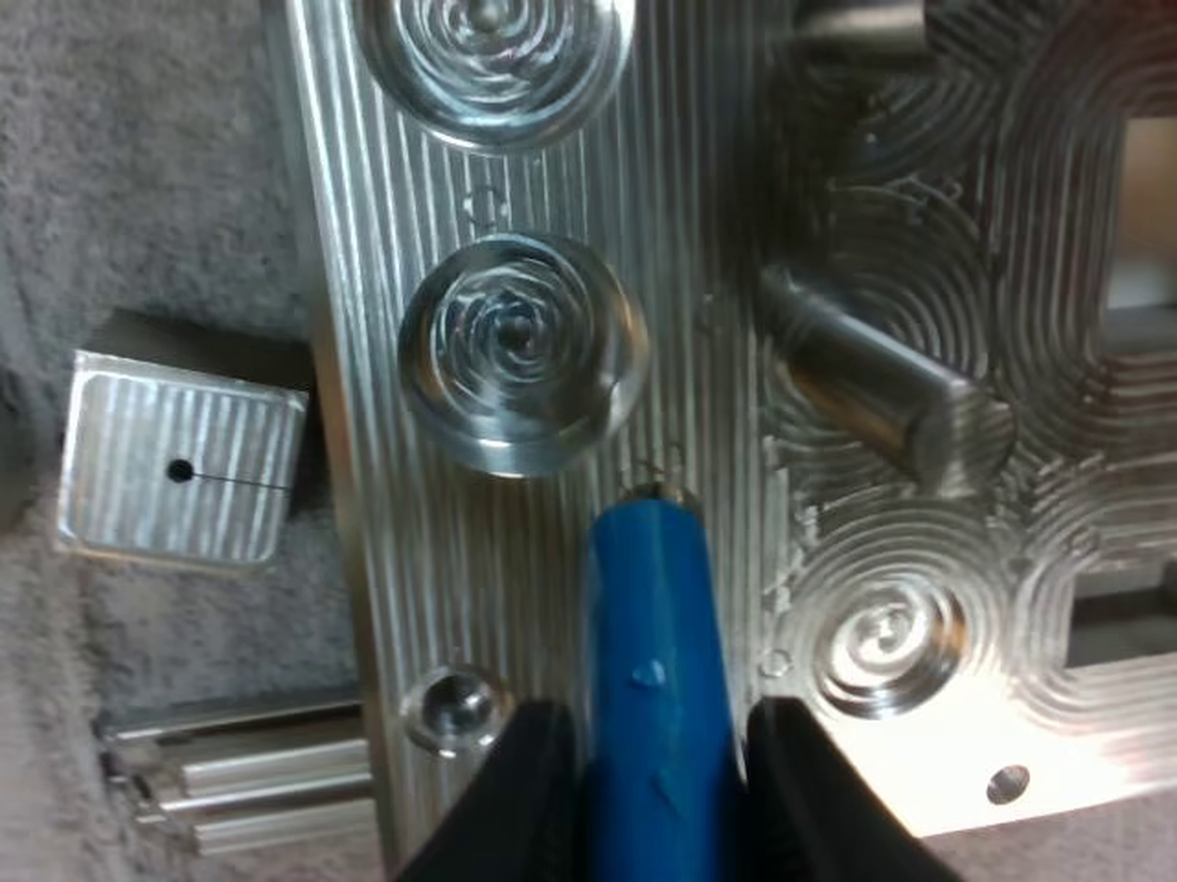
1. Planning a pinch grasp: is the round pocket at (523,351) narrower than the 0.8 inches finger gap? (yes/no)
no
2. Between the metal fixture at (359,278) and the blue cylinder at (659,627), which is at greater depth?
metal fixture
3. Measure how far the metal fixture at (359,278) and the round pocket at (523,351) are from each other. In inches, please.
1.2
